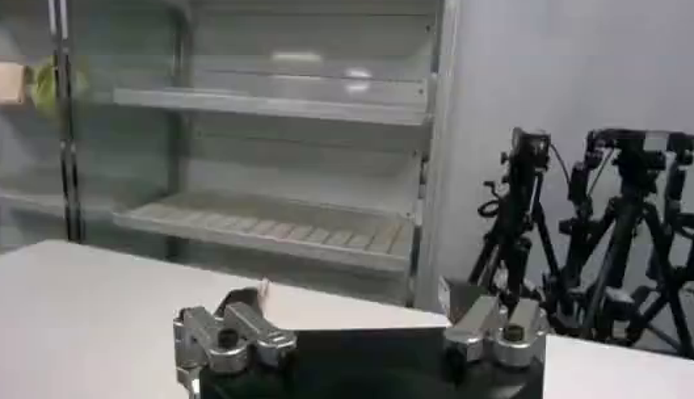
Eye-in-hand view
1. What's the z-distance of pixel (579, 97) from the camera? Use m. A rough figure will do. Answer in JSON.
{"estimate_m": 1.4}
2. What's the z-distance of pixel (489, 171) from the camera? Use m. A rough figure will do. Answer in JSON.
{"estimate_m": 1.5}
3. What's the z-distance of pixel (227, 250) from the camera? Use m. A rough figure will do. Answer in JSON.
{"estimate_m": 1.6}
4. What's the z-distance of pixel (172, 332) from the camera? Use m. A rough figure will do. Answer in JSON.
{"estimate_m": 0.6}
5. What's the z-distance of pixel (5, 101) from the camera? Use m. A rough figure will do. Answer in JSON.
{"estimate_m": 1.3}
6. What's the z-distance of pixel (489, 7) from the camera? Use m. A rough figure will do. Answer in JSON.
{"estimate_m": 1.4}
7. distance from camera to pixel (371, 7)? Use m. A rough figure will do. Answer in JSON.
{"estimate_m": 1.4}
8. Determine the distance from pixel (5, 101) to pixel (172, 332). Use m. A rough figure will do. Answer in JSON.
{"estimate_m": 1.2}
